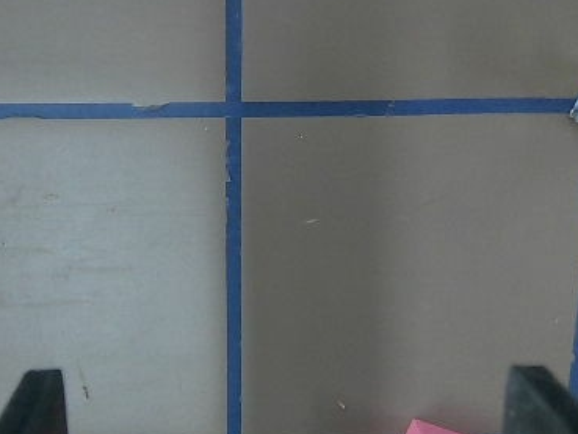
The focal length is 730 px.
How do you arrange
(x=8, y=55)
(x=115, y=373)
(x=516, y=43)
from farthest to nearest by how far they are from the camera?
(x=115, y=373)
(x=516, y=43)
(x=8, y=55)

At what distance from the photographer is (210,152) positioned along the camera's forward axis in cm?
46.2

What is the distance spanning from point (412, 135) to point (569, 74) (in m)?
0.104

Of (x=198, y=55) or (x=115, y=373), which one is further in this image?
(x=115, y=373)

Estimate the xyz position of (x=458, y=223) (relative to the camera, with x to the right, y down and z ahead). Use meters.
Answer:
(0.110, 0.004, 0.490)

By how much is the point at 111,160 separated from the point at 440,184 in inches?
8.34

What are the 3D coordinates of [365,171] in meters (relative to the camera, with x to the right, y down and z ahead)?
(0.049, -0.029, 0.475)

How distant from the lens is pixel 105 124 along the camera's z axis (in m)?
0.451

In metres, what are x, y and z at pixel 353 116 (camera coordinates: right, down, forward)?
(0.040, -0.063, 0.466)

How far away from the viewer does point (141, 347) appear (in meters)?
0.491

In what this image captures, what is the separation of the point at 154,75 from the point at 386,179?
0.161 m

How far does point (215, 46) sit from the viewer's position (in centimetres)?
44.6

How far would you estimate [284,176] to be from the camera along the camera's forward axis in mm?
471

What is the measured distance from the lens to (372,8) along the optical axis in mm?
450

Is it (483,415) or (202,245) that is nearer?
(202,245)

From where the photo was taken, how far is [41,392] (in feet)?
0.419

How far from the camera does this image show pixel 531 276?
1.657 feet

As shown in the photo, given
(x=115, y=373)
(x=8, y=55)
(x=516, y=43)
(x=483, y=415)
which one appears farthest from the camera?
(x=483, y=415)

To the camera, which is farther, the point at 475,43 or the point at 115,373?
the point at 115,373

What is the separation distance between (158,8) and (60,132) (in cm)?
9.8

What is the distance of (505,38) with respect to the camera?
0.463 metres

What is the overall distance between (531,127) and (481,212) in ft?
0.204

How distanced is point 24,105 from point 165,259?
13.2 centimetres
